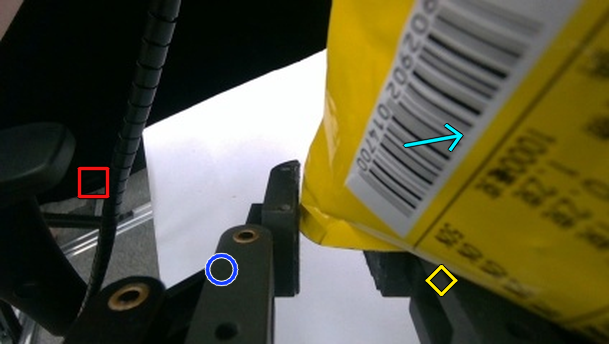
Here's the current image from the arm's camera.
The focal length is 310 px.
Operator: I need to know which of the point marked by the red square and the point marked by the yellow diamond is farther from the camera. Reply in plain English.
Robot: The point marked by the red square is the farther one.
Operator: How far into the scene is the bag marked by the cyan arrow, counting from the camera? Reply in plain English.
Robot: It's 0.046 m away.
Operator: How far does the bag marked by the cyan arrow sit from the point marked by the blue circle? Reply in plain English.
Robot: About 0.050 m apart.
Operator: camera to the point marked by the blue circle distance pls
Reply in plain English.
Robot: I'd say 0.063 m.
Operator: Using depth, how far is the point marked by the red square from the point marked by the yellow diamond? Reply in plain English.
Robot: Estimated: 1.415 m.
